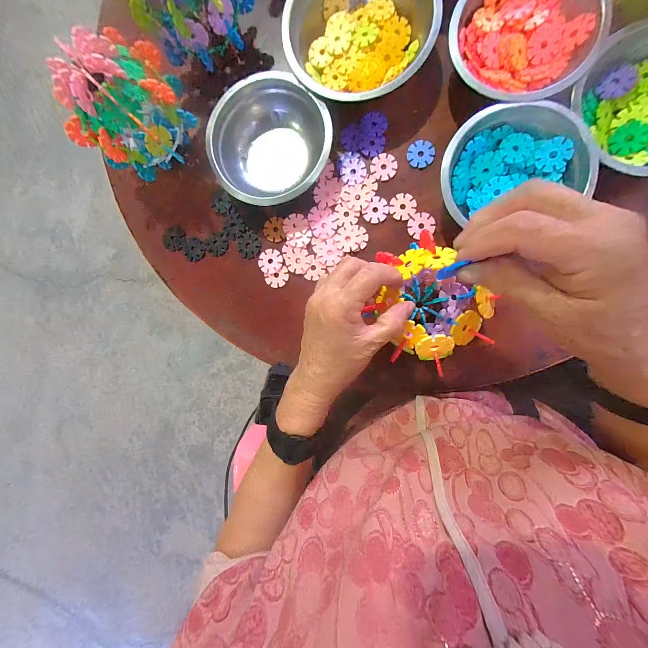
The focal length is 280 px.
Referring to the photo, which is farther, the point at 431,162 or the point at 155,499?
the point at 155,499

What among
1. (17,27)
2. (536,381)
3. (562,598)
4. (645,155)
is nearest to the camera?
(562,598)

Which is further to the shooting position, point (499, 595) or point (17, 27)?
point (17, 27)

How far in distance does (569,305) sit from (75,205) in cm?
142.5

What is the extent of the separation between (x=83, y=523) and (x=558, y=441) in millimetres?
1504

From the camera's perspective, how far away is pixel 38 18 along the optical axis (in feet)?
2.872

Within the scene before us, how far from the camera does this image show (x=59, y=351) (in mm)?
1004

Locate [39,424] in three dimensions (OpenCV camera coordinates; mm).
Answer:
(-1038, 365, 1011)

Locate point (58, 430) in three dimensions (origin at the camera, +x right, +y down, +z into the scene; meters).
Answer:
(-0.976, 0.391, 1.021)

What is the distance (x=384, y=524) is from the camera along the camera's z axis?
176 mm

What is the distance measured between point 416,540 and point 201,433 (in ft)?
3.099

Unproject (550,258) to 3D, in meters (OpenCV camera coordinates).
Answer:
(0.113, -0.032, 0.138)

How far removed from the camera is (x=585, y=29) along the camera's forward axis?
0.913 ft

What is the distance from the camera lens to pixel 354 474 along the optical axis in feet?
0.764

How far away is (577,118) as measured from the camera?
0.906 ft

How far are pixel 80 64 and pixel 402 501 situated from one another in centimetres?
45.8

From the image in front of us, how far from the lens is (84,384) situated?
101.9cm

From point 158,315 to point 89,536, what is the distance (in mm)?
882

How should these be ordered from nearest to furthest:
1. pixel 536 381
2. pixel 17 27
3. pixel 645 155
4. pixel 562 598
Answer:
pixel 562 598 → pixel 645 155 → pixel 536 381 → pixel 17 27

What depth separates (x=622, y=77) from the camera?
0.285 metres

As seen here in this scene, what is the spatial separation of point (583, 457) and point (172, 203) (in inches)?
20.01

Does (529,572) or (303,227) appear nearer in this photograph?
(529,572)

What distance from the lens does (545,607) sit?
13.7cm
